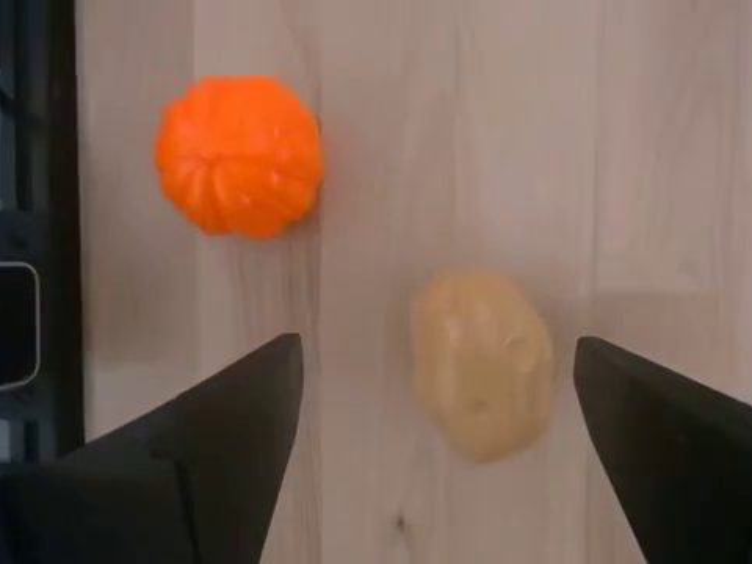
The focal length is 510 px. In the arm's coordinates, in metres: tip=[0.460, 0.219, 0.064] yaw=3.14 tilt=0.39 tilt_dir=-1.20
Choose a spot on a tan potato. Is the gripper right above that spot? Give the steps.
Tan potato: at (483, 361)
Going straight down, the gripper lands at: (455, 341)
Gap right in the picture ≈ 0.008 m
Gap up in the picture ≈ -0.005 m
Picture right, in the arm's axes = (cos(yaw), sin(yaw)) = (cos(3.14), sin(3.14)) = (-1.000, 0.002)
Picture up, in the arm's axes = (-sin(yaw), cos(yaw)) = (-0.002, -1.000)
Move = gap right × picture right + gap up × picture up = 0.008 × (-1.000, 0.002) + (-0.005) × (-0.002, -1.000) = (-0.008, 0.005) m
Target = tip + move = (0.460, 0.219) + (-0.008, 0.005) = (0.452, 0.224) m
Distance to move = √((-0.008)² + 0.005²) = 0.009 m
Lined up (within 0.02 m)? 0.009 < 0.02, so yes
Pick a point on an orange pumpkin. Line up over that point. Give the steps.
Orange pumpkin: at (238, 154)
Going straight down, the gripper lands at: (455, 341)
Gap right in the picture ≈ -0.063 m
Gap up in the picture ≈ 0.055 m
Picture right, in the arm's axes = (cos(yaw), sin(yaw)) = (cos(3.14), sin(3.14)) = (-1.000, 0.002)
Picture up, in the arm's axes = (-sin(yaw), cos(yaw)) = (-0.002, -1.000)
Move = gap right × picture right + gap up × picture up = -0.063 × (-1.000, 0.002) + 0.055 × (-0.002, -1.000) = (0.063, -0.055) m
Target = tip + move = (0.460, 0.219) + (0.063, -0.055) = (0.523, 0.164) m
Distance to move = √(0.063² + (-0.055)²) = 0.084 m
Already lined up (within 0.02 m)? 0.084 ≥ 0.02, so no
